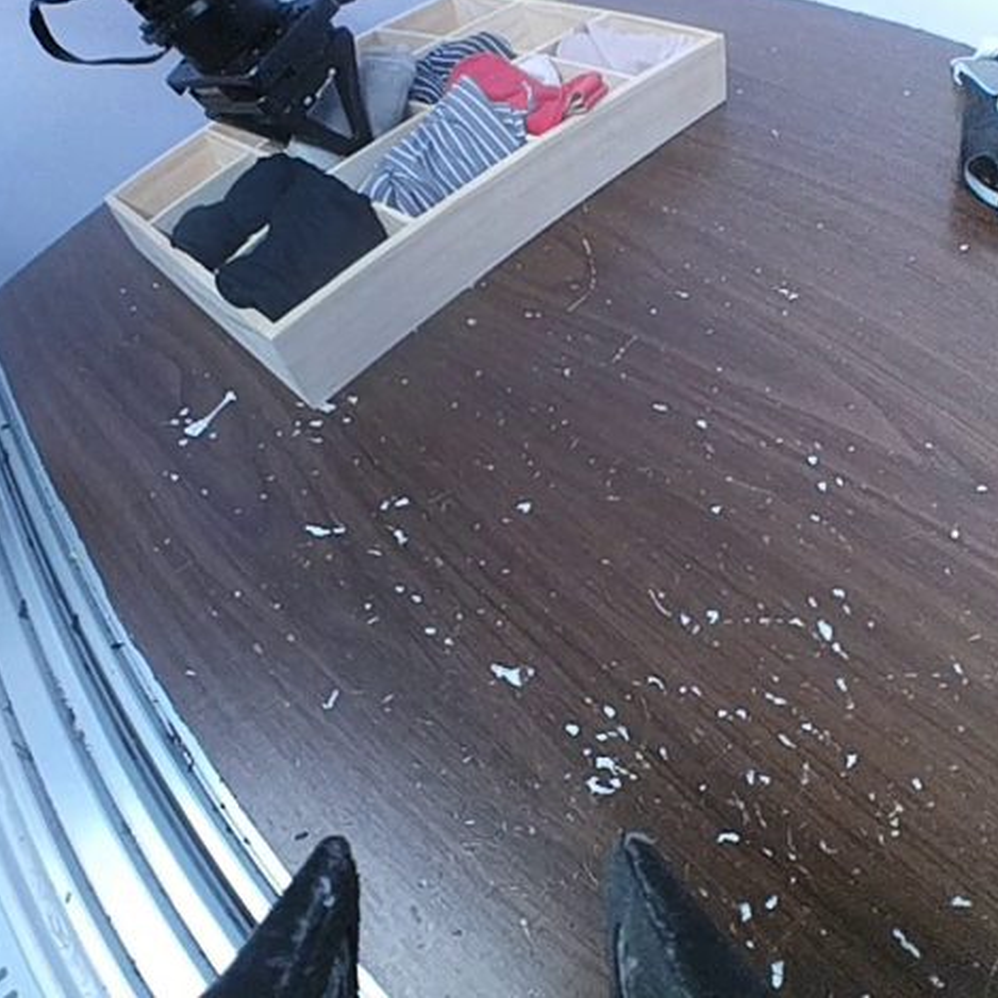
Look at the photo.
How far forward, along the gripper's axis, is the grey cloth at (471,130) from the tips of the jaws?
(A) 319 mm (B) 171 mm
(A) 319 mm
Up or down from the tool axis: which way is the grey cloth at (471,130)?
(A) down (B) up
(B) up
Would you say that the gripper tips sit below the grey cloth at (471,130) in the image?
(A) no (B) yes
(B) yes
